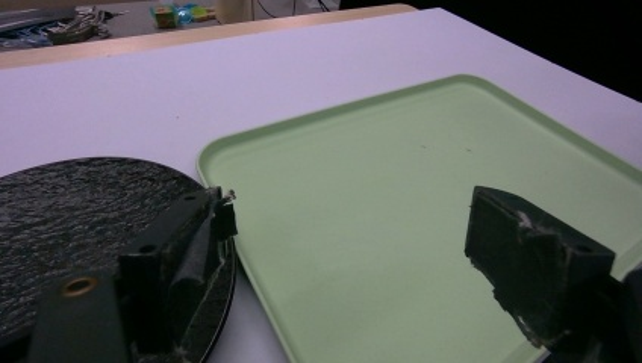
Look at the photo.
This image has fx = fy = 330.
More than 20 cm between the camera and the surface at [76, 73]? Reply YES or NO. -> YES
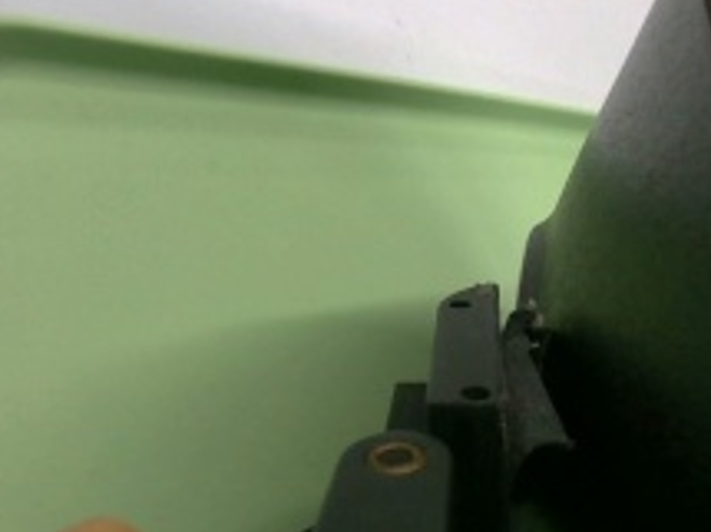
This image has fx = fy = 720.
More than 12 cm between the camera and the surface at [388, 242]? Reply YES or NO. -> YES
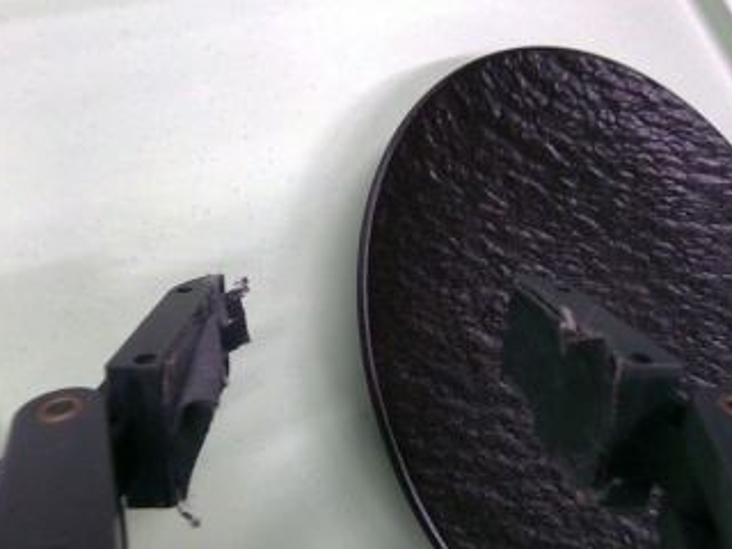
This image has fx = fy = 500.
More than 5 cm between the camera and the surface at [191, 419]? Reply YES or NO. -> YES
